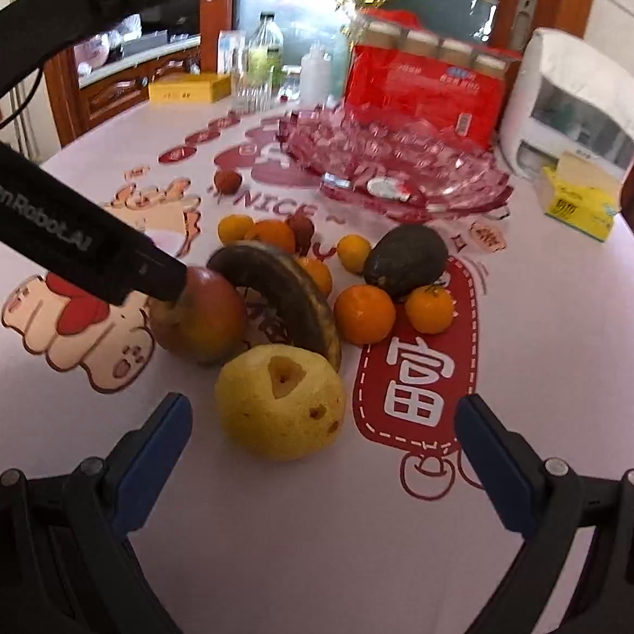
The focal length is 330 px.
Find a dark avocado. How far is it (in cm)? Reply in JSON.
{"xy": [408, 259], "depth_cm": 25.0}
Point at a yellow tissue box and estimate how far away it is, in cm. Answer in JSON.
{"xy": [205, 87], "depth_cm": 56.0}
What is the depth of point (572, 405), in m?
0.23
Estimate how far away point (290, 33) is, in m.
0.57
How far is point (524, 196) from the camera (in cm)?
45.6
